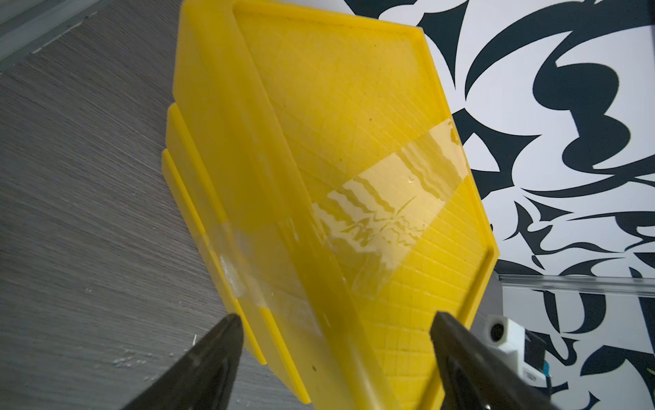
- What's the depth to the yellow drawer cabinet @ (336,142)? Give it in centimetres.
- Its depth is about 11.2 cm.
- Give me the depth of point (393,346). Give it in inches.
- Point (393,346) sits about 4.7 in away.
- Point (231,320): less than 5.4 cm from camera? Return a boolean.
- false
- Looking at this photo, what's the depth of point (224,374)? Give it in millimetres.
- Around 82 mm.
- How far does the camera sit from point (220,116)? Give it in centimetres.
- About 9.7 cm from the camera.
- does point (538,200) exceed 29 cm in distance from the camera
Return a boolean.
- true
